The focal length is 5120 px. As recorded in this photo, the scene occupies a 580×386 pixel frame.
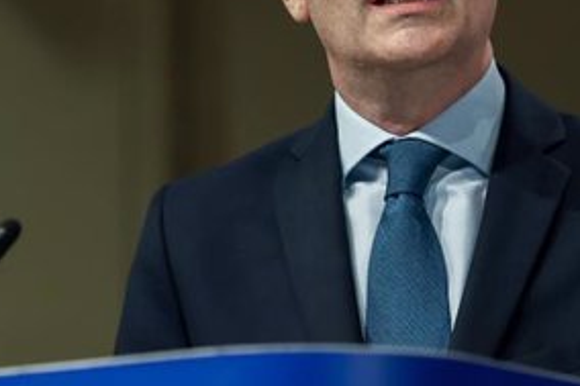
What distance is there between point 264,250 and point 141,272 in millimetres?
248

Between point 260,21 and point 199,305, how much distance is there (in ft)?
24.1

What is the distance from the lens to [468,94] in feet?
18.6

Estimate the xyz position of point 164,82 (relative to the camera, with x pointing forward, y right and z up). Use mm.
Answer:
(12941, -317, 279)

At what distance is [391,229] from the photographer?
5.44 meters

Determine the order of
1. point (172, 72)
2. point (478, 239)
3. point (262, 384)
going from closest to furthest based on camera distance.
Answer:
1. point (262, 384)
2. point (478, 239)
3. point (172, 72)

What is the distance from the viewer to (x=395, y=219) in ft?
17.9

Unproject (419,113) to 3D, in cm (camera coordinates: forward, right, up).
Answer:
(569, 14, 9)

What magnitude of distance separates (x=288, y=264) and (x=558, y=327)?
0.42 m

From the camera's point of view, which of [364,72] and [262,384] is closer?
[262,384]

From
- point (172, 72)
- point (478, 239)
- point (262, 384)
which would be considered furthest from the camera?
point (172, 72)

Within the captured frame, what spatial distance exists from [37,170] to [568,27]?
1.45 m

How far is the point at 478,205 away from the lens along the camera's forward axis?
18.2 ft

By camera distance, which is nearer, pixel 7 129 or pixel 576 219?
pixel 576 219

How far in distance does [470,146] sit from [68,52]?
7.56m

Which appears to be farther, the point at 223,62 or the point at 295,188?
the point at 223,62

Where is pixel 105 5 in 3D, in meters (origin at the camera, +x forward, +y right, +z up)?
(13.10, -0.47, 0.48)

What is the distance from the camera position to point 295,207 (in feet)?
18.5

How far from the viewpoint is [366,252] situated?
554cm

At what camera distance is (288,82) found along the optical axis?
1287cm

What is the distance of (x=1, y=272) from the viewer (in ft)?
43.0

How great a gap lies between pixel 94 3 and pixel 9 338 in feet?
2.91

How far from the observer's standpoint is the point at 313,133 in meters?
5.86
